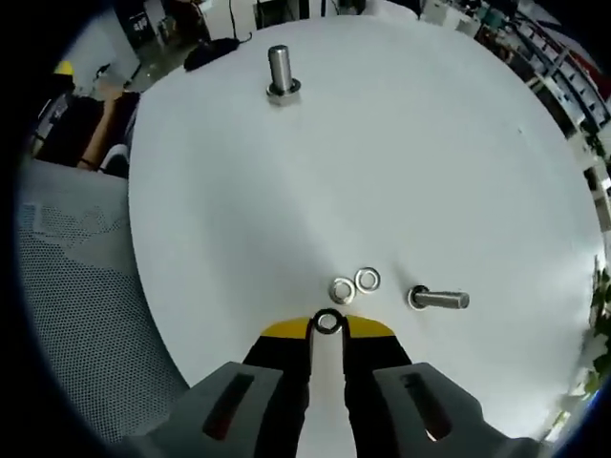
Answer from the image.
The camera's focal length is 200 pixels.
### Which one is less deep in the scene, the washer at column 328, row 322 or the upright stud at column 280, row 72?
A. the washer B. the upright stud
A

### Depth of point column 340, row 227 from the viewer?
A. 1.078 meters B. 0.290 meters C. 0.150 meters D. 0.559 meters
C

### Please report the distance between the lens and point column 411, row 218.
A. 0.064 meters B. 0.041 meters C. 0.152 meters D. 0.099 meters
C

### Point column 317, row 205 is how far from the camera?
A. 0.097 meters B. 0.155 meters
B

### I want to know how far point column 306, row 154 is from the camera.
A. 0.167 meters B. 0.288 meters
A

